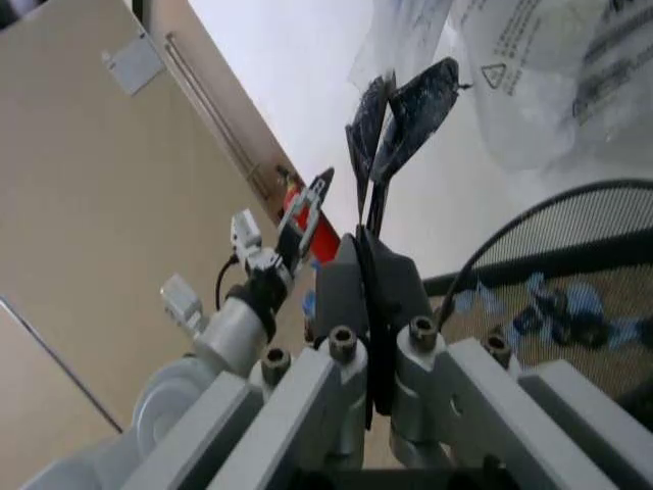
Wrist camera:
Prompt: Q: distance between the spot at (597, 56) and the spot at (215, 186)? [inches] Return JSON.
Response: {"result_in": 83.1}

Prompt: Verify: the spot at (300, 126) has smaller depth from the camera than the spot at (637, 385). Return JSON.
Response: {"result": false}

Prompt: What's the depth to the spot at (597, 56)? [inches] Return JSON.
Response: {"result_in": 17.1}

